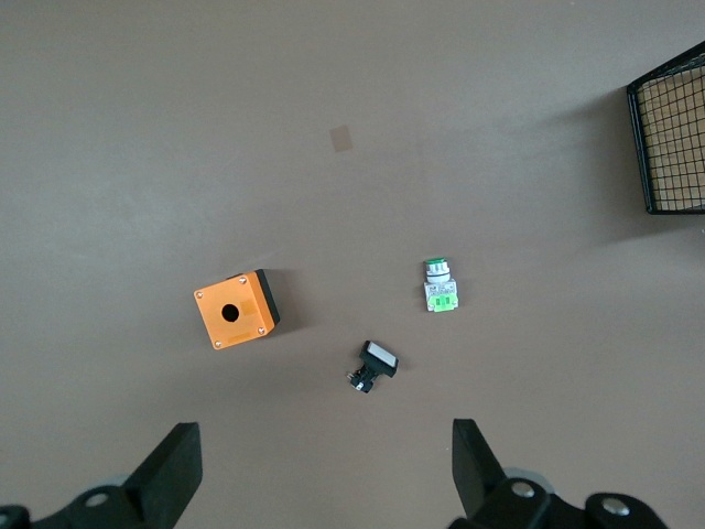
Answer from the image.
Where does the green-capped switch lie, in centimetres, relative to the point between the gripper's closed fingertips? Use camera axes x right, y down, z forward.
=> (11.5, -3.8, 35.7)
